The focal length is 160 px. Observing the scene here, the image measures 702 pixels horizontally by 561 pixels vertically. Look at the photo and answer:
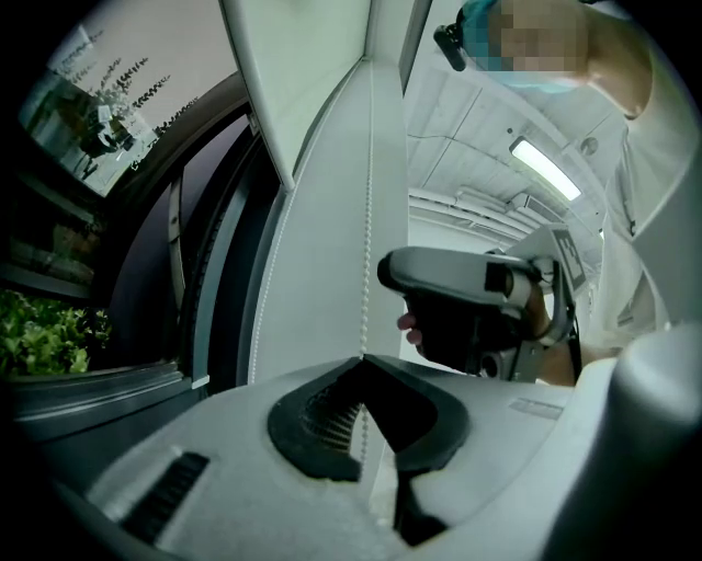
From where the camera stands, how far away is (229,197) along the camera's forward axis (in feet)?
0.61

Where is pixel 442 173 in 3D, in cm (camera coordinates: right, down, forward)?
(99.7, -119.5, 154.3)

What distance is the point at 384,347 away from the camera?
231 mm

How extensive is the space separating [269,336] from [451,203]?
1.95m

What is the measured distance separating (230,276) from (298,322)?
4.73 inches

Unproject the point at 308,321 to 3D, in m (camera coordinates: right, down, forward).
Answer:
(-0.067, 0.063, 0.237)

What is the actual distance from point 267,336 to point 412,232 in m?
1.96

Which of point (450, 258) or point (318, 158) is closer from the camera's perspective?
point (450, 258)

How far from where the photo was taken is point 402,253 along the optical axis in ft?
0.35

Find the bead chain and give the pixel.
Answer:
(368, 219)

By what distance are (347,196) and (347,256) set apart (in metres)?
0.12

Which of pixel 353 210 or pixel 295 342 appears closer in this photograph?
pixel 295 342

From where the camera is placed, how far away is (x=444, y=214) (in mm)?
1783

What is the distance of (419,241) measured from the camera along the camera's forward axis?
1.87 metres

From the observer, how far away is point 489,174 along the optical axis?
1.35 metres

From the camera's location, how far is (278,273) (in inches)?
9.79

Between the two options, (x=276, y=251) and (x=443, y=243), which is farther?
(x=443, y=243)

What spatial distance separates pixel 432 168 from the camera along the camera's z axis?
1.50 m
